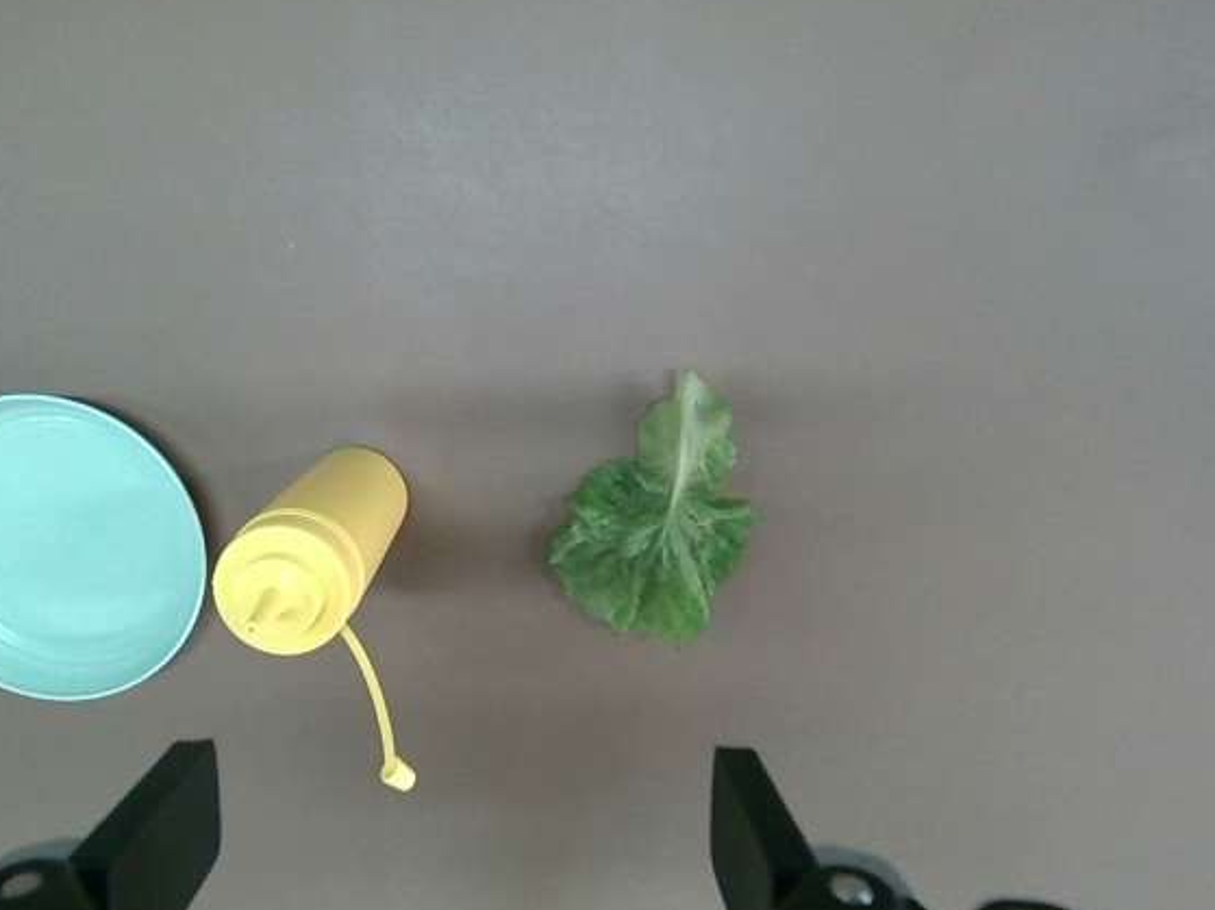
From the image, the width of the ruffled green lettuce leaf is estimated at 13.8 cm.
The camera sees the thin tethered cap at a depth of 33.6 cm.
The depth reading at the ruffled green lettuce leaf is 51.3 cm.
